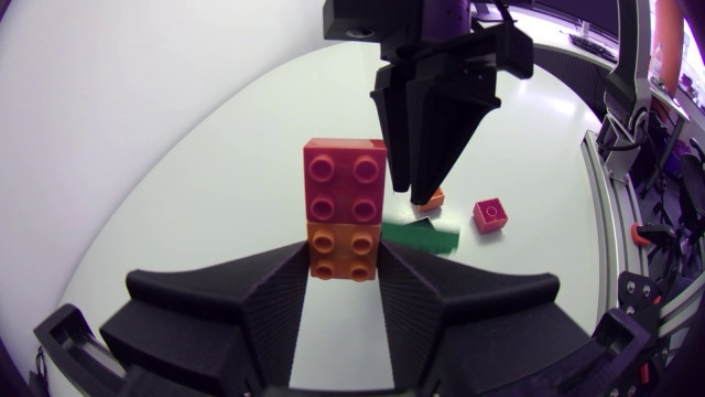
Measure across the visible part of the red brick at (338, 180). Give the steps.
True span: about 3.0 cm
Opposite edges: (306, 180), (384, 182)
Span in the image = sqrt((384 - 306)^2 + (182 - 180)^2) = 78 px
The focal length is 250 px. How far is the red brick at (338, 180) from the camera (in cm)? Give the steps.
Distance = focal length * true span / span in the image = 250 * 3.0 / 78 = 9.6 cm
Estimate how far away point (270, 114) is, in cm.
52.9
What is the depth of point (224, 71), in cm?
63.1
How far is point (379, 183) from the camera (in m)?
0.096
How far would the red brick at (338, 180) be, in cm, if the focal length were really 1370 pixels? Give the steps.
Distance = focal length * true span / span in the image = 1370 * 3.0 / 78 = 52.7 cm
